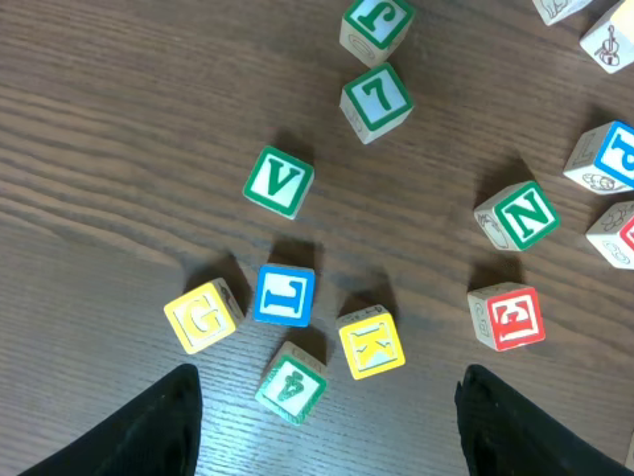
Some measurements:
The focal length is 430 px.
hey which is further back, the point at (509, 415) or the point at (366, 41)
The point at (366, 41).
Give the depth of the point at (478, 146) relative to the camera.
26.5 cm.
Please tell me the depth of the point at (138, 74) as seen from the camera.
26.4 cm.
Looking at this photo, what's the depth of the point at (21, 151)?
26.2 cm.
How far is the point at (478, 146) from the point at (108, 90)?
23.0 cm.
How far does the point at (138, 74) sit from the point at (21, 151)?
8.4 cm.
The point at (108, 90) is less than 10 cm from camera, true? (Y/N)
N.
